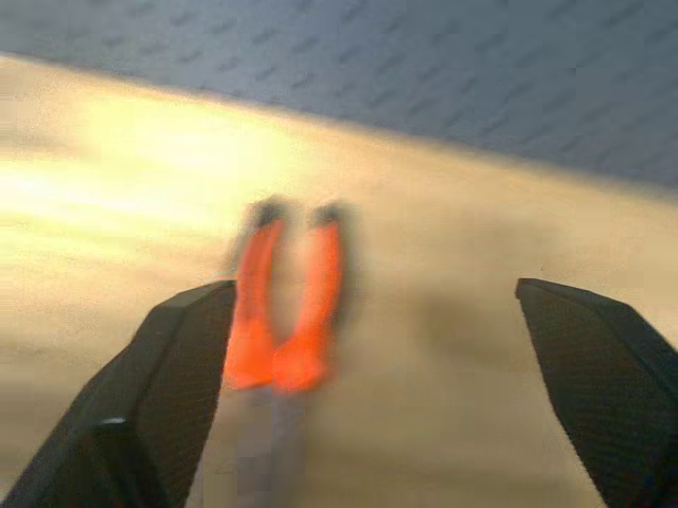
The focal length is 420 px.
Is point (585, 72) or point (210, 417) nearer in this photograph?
point (210, 417)

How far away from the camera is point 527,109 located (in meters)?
0.230

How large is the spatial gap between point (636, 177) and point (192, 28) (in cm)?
27.5

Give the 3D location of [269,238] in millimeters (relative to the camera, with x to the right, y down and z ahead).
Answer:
(-33, -8, 216)

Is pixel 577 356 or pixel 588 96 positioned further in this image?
pixel 588 96

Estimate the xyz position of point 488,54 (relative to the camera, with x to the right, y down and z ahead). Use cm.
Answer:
(7.8, -10.1, 20.8)

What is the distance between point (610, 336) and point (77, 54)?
309mm

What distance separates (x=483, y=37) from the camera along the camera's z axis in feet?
0.662

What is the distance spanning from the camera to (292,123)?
0.873 feet

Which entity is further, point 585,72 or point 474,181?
point 474,181

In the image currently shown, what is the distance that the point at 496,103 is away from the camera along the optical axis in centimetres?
23.0

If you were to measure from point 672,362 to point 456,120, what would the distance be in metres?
0.204

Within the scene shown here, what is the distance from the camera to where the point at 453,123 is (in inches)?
9.68

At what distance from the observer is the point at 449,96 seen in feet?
0.763

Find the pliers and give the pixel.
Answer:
[315, 319]

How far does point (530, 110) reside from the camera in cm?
23.0

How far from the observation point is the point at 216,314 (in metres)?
0.091
